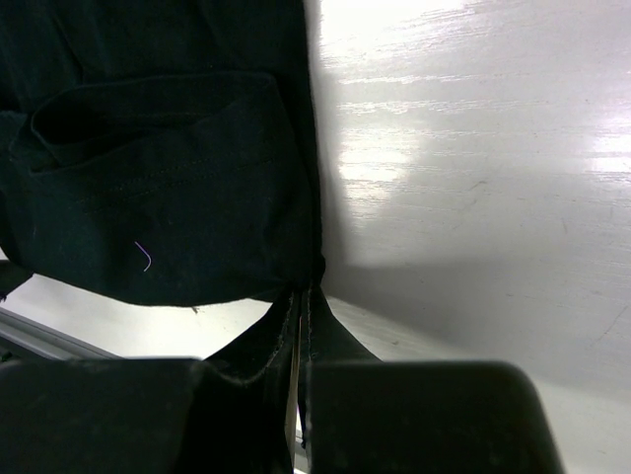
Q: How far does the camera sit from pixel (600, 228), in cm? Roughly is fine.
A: 10
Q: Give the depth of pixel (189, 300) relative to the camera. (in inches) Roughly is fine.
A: 7
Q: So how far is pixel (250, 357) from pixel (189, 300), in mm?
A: 116
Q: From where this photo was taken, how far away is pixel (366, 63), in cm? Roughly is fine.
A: 11
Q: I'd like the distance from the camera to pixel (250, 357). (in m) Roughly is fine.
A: 0.08
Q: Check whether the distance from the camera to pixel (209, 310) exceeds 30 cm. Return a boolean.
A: false
